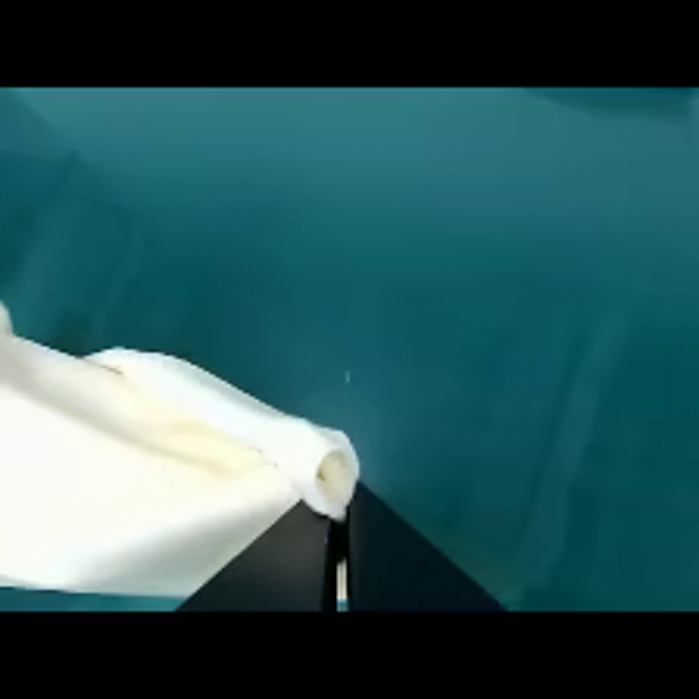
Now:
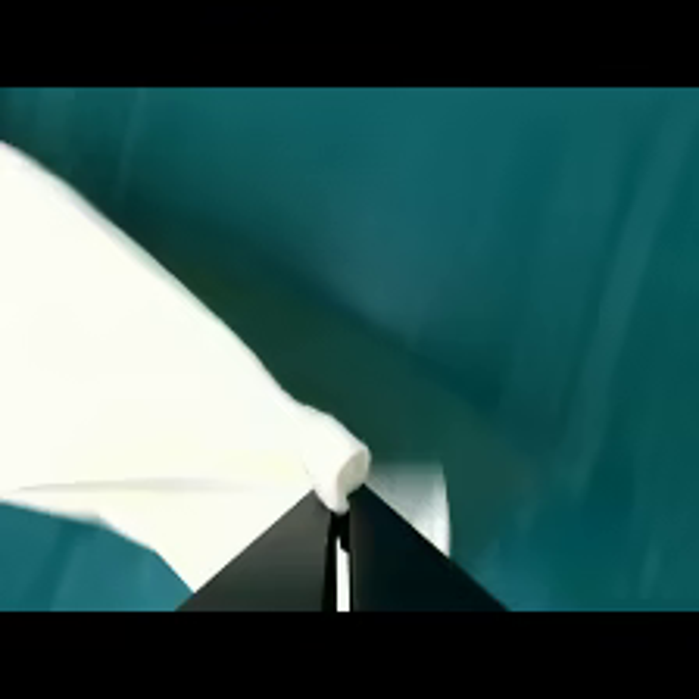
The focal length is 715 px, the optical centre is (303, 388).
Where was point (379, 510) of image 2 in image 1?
on the gripper
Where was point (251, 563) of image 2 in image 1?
on the gripper
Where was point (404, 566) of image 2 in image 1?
on the gripper
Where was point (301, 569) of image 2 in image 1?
on the gripper
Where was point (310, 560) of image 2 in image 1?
on the gripper
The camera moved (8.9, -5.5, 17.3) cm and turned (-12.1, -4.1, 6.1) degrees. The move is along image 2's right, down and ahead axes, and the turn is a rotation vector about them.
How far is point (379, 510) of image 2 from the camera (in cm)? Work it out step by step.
Same point in image 1: it moves with the camera, so can't triangulate
Depth by eye ≈ 14.4 cm
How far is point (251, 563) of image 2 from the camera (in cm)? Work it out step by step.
Same point in image 1: it moves with the camera, so can't triangulate
Depth by eye ≈ 12.0 cm
